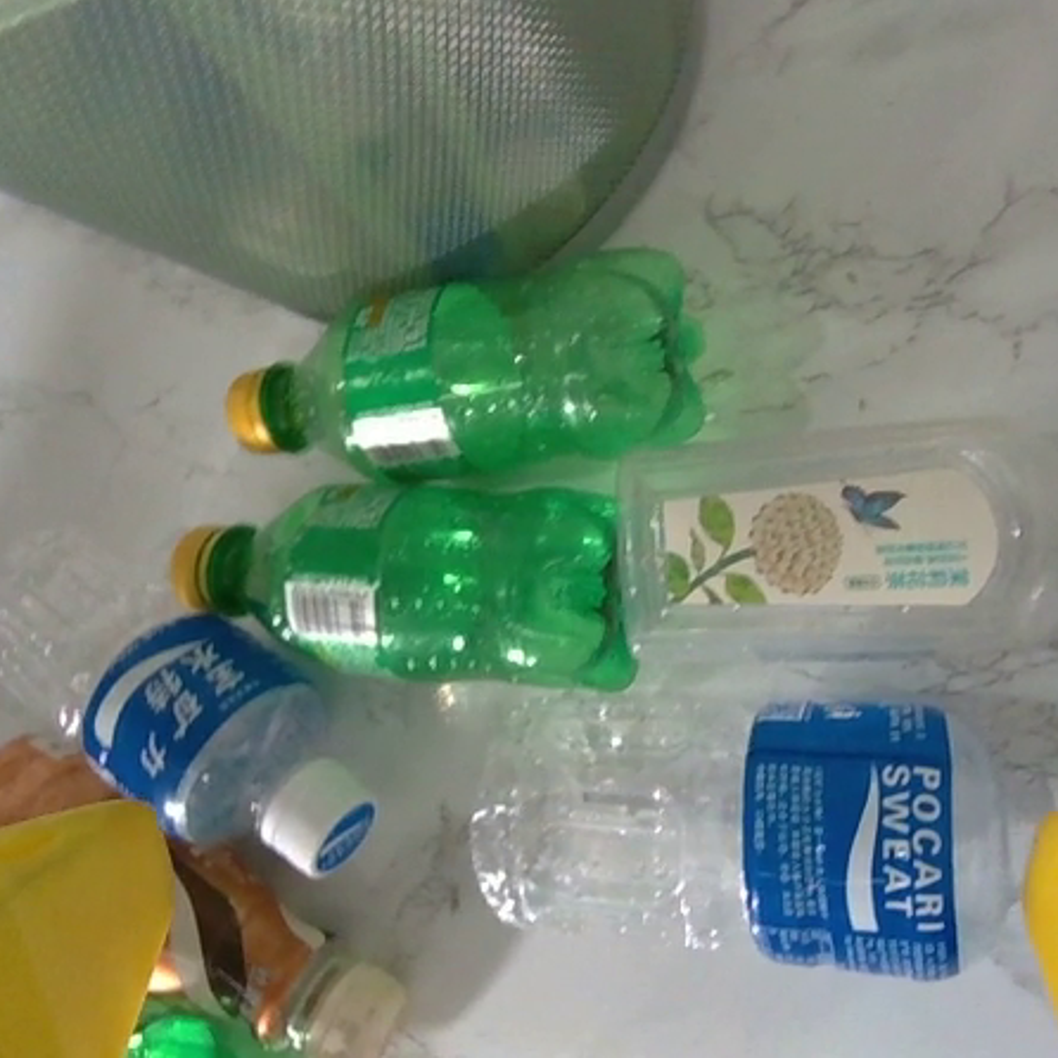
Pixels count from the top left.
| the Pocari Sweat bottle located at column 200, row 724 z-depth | 280 millimeters |
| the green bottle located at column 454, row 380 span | 160 millimeters |
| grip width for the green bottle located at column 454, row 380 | 57 millimeters |
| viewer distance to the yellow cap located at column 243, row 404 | 315 millimeters |
